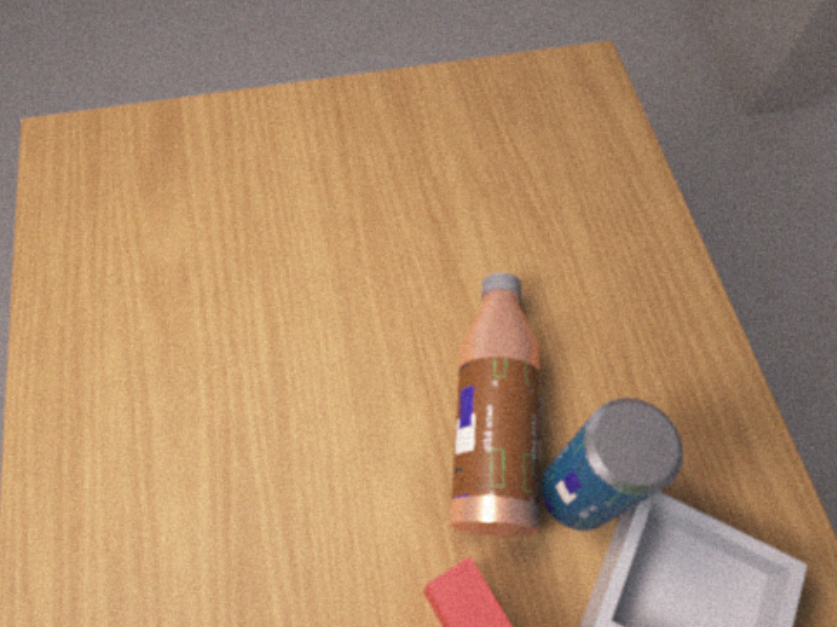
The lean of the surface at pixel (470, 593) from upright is 90 degrees.
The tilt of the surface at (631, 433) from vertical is 90 degrees.
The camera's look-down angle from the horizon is 65 degrees.
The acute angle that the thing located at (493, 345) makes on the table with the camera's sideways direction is 85 degrees.
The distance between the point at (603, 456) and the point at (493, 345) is 13 cm.
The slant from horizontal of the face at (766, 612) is 89 degrees.
